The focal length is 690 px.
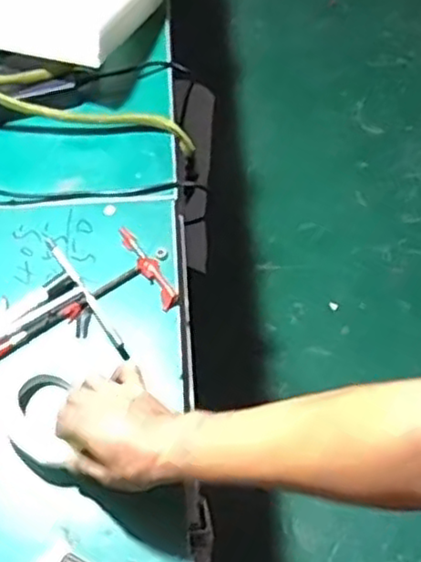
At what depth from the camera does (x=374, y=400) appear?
18.29 inches

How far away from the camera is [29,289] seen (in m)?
0.78

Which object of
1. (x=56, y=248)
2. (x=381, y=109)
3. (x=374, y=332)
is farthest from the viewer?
(x=381, y=109)

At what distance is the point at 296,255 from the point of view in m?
1.73

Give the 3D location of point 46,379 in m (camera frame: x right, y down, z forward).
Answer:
(-0.174, 0.103, 0.713)

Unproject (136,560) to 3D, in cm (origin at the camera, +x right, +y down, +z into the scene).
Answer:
(-7.2, 26.6, 65.4)

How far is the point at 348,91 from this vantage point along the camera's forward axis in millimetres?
2048

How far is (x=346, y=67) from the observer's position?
6.957 ft

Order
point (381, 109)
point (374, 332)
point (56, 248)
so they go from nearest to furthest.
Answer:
point (56, 248), point (374, 332), point (381, 109)

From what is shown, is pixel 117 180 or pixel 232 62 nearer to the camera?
pixel 117 180

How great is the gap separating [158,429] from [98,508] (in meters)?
0.15

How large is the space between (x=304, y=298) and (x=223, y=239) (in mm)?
241

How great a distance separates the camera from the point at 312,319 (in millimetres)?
1637

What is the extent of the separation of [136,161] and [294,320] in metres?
0.85

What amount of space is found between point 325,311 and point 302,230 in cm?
24.2

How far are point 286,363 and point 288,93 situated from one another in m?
0.88

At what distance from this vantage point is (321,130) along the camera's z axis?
6.443 ft

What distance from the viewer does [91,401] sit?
63.3 centimetres

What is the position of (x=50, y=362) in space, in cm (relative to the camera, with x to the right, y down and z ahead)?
(-17.4, 8.8, 73.4)

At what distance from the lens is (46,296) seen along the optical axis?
30.36 inches

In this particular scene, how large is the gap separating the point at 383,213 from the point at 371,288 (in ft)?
0.73

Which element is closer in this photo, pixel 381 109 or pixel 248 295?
pixel 248 295
